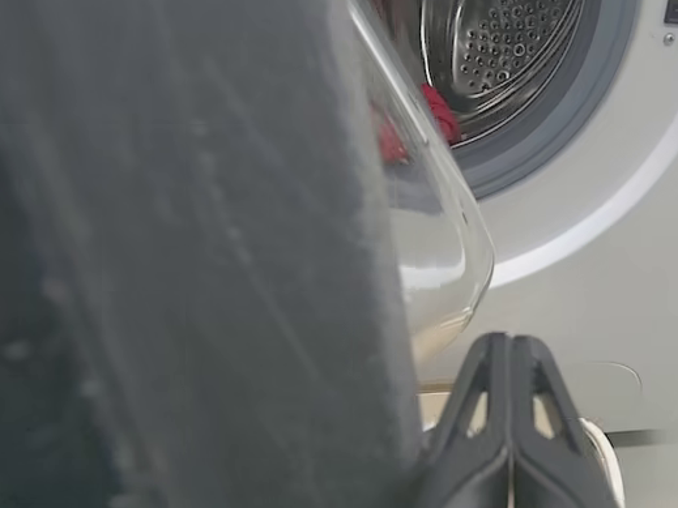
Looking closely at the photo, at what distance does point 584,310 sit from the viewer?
54.0 centimetres

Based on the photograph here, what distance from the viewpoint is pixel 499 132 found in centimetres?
50.4

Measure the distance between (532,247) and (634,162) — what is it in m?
0.110

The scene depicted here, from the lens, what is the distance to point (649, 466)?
627mm

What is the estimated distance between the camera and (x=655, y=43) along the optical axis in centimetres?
42.6

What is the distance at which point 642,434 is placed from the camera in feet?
2.188

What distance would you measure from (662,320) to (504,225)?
0.614ft

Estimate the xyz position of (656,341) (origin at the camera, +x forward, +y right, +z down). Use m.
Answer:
(0.560, 0.300, 0.084)

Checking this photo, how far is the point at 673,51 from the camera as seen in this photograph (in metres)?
0.427

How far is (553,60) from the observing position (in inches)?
19.00

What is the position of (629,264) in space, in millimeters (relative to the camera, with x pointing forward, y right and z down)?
(512, 246, 8)

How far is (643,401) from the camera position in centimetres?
60.8

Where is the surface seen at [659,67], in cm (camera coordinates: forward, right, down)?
(43.4, 23.1, -14.0)

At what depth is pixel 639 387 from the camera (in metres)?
0.596
